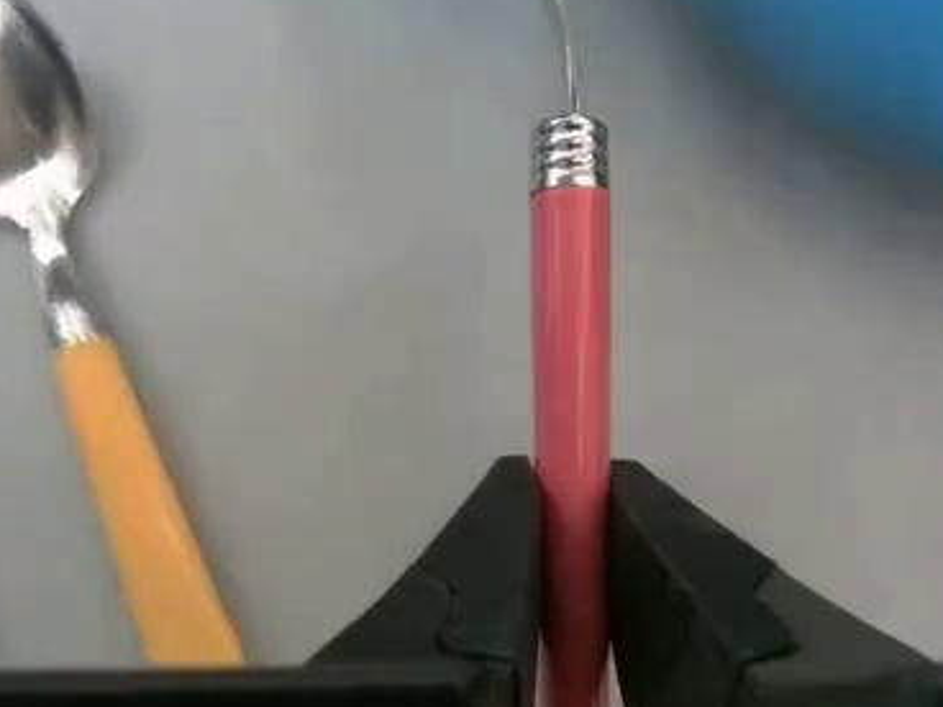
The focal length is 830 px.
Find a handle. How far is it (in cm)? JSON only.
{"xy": [188, 633], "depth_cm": 17.0}
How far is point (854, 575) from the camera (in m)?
0.17
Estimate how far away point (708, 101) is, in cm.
19.2
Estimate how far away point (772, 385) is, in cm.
18.1
